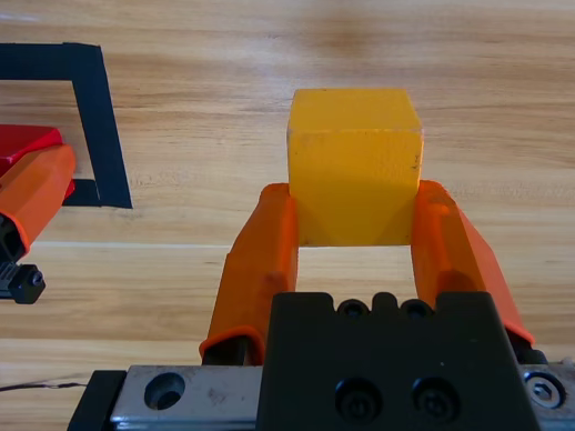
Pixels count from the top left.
Not the length, the width: how wide is the yellow cube?
(A) 39 millimeters (B) 26 millimeters
Answer: (A) 39 millimeters
What's the z-distance of the yellow cube from the camera?
(A) 80 millimeters (B) 125 millimeters (C) 198 millimeters (D) 50 millimeters
Answer: (B) 125 millimeters
